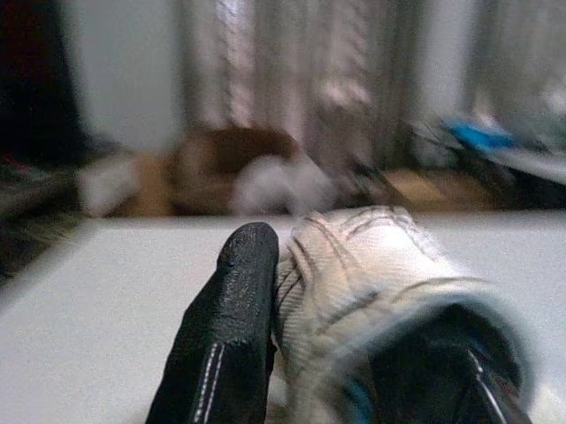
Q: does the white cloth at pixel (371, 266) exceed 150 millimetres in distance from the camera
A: no
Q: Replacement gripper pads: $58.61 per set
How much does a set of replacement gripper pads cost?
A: $58.61 per set
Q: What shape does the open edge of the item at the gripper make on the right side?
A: It makes a rounded, curved loop.
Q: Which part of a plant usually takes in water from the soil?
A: The roots usually take in water from the soil.
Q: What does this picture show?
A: A gripper with dark fingers is at a crumpled off-white fabric item over a white surface, with a blurry room behind it.
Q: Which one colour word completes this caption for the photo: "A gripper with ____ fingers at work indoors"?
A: Black
